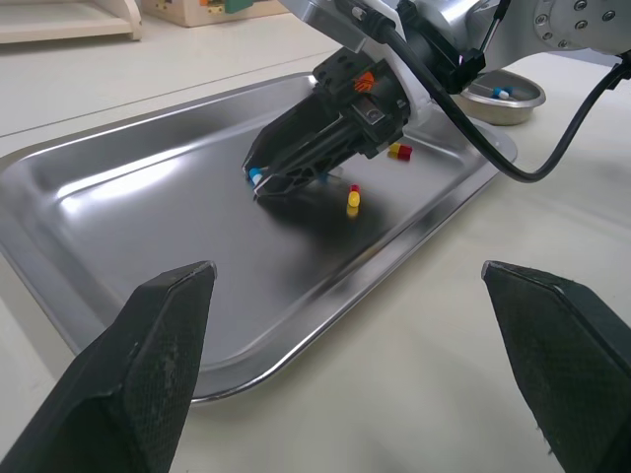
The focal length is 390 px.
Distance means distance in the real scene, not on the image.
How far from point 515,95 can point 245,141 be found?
29.4cm

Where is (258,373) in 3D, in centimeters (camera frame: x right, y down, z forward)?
(-2.0, 4.5, 12.7)

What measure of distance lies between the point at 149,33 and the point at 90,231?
42.4cm

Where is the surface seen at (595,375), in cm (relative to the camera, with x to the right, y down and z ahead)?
(4.5, 2.3, 6.3)

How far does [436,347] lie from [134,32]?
51.3 centimetres

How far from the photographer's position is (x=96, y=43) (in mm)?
462

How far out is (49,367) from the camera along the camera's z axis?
14.2 centimetres

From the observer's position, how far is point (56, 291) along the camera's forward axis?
0.480 ft

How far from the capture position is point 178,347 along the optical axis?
75 mm

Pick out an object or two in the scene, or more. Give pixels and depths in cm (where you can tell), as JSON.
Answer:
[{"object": "tray", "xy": [119, 218], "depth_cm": 21.7}, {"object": "kidney dish", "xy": [513, 99]}]

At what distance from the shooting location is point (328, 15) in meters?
0.17

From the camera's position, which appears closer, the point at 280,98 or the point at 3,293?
the point at 3,293

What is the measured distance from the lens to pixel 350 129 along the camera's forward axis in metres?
0.22

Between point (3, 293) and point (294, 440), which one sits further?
point (3, 293)

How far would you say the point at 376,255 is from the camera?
17.8 centimetres

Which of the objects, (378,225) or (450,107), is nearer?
(450,107)

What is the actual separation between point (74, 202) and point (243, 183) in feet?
0.32

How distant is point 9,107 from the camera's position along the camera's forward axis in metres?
0.31
